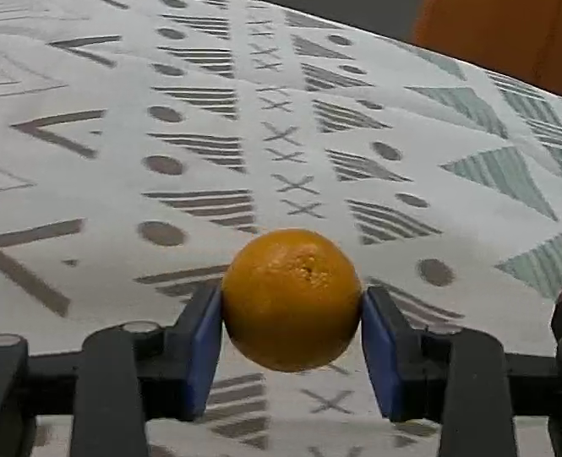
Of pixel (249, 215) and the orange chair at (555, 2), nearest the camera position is pixel (249, 215).
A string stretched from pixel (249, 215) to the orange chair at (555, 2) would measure 66 cm.
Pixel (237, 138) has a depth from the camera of 32 cm.
